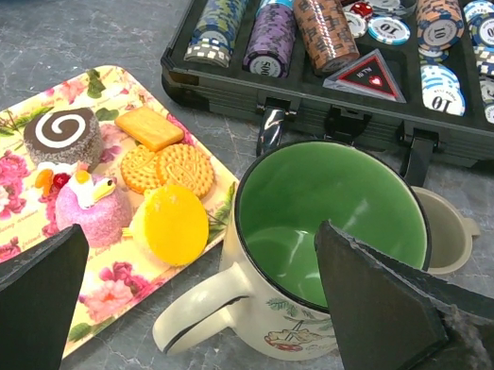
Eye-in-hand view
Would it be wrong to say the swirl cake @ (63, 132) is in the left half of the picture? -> No.
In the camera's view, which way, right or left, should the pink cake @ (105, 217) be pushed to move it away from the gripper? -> Left.
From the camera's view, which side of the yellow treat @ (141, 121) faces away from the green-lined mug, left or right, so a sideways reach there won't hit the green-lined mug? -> Left.
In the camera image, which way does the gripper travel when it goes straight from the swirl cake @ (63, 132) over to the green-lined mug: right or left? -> Right.
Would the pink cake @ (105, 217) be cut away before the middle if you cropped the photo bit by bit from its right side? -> No.
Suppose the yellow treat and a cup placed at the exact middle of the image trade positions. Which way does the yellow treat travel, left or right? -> Right.
